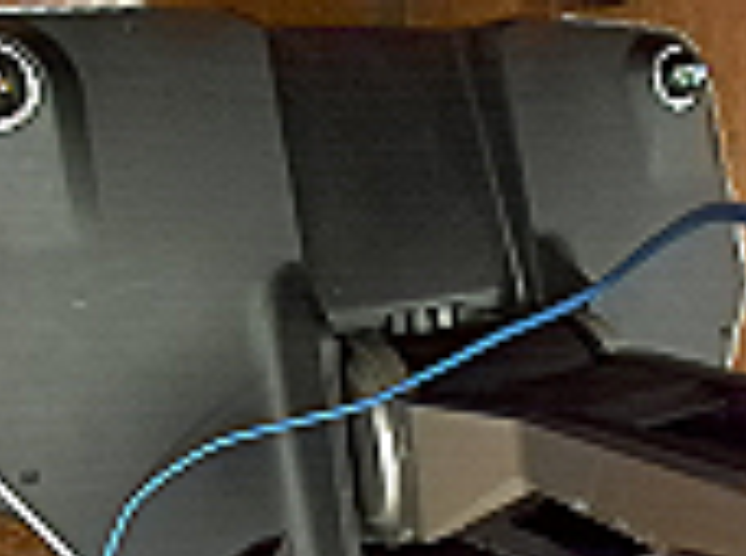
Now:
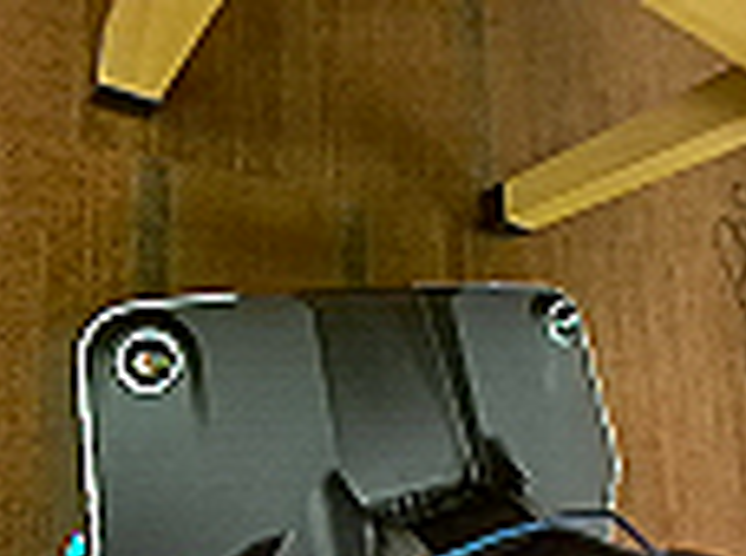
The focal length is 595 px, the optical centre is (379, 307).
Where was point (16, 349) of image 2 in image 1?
out of view
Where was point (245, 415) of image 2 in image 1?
[150, 176]
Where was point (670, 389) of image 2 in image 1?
out of view
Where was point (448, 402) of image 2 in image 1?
[486, 187]
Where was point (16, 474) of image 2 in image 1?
out of view
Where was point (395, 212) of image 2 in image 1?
out of view
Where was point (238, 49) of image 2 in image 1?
out of view
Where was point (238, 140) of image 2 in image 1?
out of view
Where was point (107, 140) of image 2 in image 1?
out of view
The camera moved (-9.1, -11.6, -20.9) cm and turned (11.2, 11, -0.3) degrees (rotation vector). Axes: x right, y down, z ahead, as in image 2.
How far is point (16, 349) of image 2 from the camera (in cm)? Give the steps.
Same point in image 1: out of view, so can't triangulate
Estimated depth: about 72.8 cm
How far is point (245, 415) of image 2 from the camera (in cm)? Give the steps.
Same point in image 1: (150, 176)
Lens distortion: small
Without the rotation = (150, 176) rotated by (-11.2, -11, 0.3) degrees = (15, 286)
Disparity in x = 15 - 245 = -230 px
Pixels from centre = 15 - 379 = -364 px
Depth = (focal length * move right - pixels from centre * move ahead) / disparity = (595 * (-9.1) - (-364) * (-20.9)) / (-230) = (-5414.5 - 7607.6) / (-230) = -13022.1 / (-230) = 56.6 cm
